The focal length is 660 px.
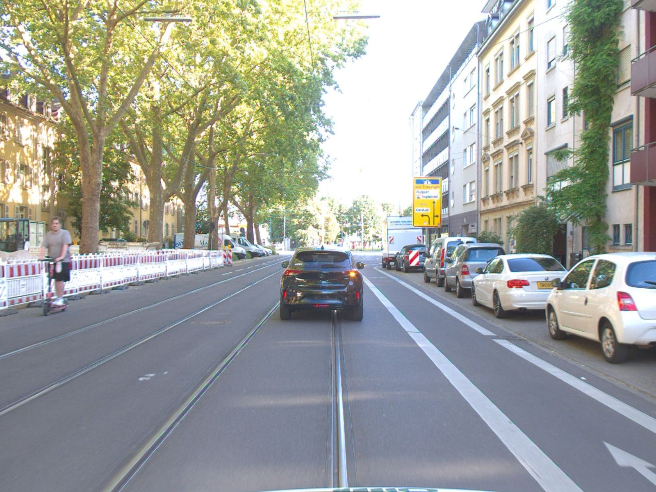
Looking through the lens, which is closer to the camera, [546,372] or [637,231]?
[546,372]

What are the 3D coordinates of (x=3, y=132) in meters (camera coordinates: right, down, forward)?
(-22.19, -7.38, 46.03)

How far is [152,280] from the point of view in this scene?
2675cm

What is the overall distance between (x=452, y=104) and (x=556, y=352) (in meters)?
51.0

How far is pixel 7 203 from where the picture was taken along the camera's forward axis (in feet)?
153

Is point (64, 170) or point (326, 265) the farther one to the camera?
point (64, 170)

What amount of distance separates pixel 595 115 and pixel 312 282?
57.8 feet

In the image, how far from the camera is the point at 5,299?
1477 centimetres

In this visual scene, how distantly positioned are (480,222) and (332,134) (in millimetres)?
12488

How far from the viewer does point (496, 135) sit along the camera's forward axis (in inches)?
1711

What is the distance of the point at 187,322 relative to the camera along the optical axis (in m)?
12.7

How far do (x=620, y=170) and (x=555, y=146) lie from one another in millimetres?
7348

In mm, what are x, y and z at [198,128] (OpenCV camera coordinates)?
(-8073, -6965, 41467)

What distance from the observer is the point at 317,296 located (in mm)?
12650

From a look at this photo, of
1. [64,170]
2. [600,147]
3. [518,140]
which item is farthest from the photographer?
[64,170]

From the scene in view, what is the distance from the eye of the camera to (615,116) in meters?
24.6

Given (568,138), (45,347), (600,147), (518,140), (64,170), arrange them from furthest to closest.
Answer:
(64,170)
(518,140)
(568,138)
(600,147)
(45,347)

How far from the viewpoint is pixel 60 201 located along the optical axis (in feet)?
181

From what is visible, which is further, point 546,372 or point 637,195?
point 637,195

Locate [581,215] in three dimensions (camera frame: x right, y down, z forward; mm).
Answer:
(9877, -1112, 25499)

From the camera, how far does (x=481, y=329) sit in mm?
12585

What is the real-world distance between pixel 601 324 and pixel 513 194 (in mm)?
30206

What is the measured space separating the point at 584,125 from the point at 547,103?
510 cm
